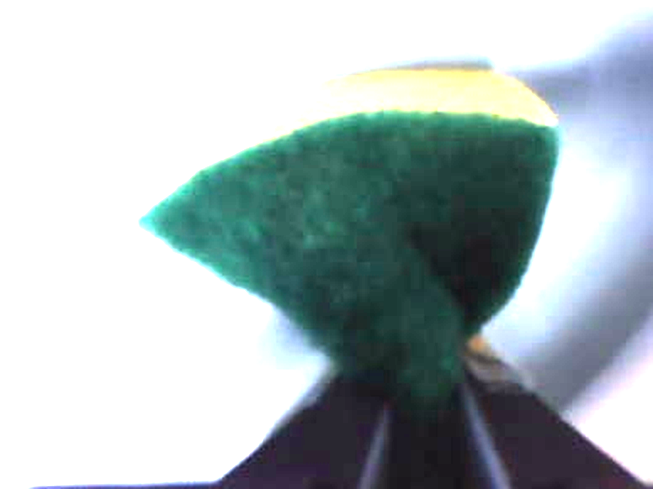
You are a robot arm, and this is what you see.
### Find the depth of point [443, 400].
From the look of it, point [443, 400] is 107 mm from the camera.

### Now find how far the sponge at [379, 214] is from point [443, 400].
Straight-line distance, point [443, 400] to the sponge at [379, 214]: 42 mm.

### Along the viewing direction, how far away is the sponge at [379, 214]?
The camera depth at the sponge at [379, 214] is 138 mm.

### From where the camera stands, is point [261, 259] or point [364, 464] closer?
Looking at point [261, 259] and point [364, 464], the camera sits closer to point [364, 464].

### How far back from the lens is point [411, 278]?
Point [411, 278] has a depth from the camera of 129 mm.

